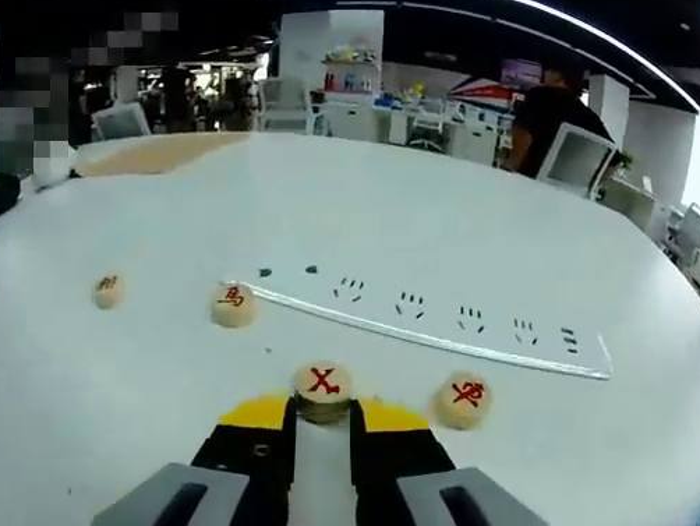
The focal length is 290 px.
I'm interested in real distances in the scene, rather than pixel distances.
The Euclidean distance from the point at [340, 218] to the point at [301, 489] measures 24.9 cm.
The Euclidean distance from the point at [155, 267] to the point at [116, 264] measures 4.5 cm.
The Euclidean distance from the point at [96, 363] to the point at [391, 173] measures 45.2 cm.
The estimated depth of the point at [116, 264] from the camera is 19.9 cm.
Measured from the camera, the point at [340, 218] sits behind the point at [301, 489] by 20.8 cm.
